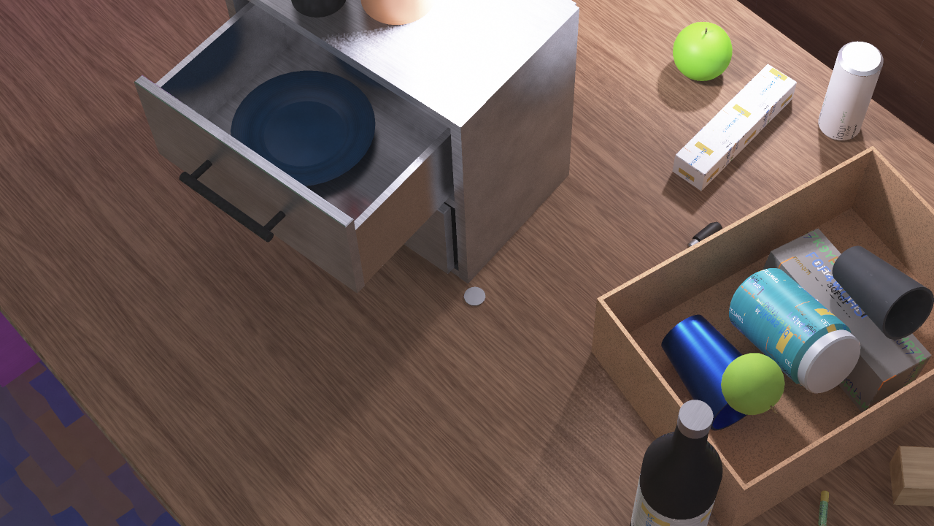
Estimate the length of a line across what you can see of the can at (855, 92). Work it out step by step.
Physical size ≈ 5.2 cm
Edge pixels: (828, 83), (871, 98)
Size in pixels = √((871 - 828)² + (98 - 83)²) = 46 px
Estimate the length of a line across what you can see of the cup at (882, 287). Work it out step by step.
Physical size ≈ 11.2 cm
Edge pixels: (845, 250), (920, 325)
Size in pixels = √((920 - 845)² + (325 - 250)²) = 106 px
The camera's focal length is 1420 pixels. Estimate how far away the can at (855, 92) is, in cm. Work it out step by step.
Distance from the camera = focal length · physical size / size in pixels = 1420 · 5.2 / 46 = 160.5 cm
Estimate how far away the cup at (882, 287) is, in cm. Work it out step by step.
Distance from the camera = focal length · physical size / size in pixels = 1420 · 11.2 / 106 = 150.0 cm
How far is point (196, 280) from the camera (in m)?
1.691
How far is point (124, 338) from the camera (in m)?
1.651
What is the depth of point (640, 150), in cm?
177.5
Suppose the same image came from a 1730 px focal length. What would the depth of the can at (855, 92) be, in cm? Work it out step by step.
Distance from the camera = focal length · physical size / size in pixels = 1730 · 5.2 / 46 = 195.6 cm
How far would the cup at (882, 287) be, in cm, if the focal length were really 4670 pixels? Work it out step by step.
Distance from the camera = focal length · physical size / size in pixels = 4670 · 11.2 / 106 = 493.4 cm
